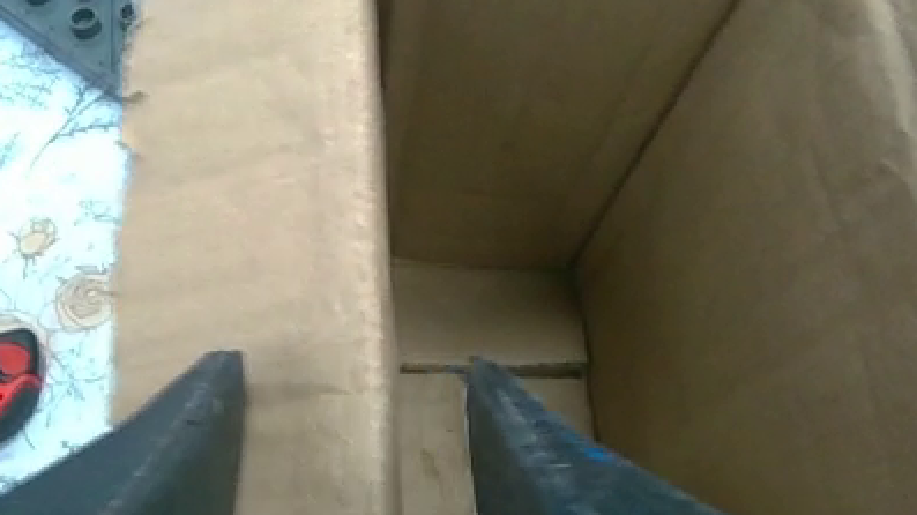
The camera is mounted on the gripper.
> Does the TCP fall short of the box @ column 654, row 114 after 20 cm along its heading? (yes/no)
No
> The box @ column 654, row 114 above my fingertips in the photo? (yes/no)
Yes
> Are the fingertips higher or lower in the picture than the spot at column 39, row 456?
Higher
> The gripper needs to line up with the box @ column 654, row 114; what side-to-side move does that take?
Right by 86 mm
